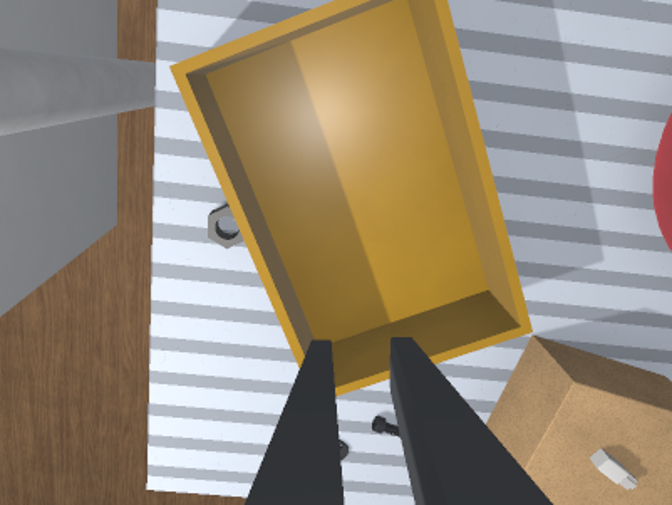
Figure out whether the box at pixel 615,418 or the bolt at pixel 384,426 is nearer the camera.
The box

Which sits in front relative to the camera, the point at 79,37 or the point at 436,296?
The point at 436,296

How far away from the viewer does the plug at pixel 614,468 sit (meters)?
0.427m

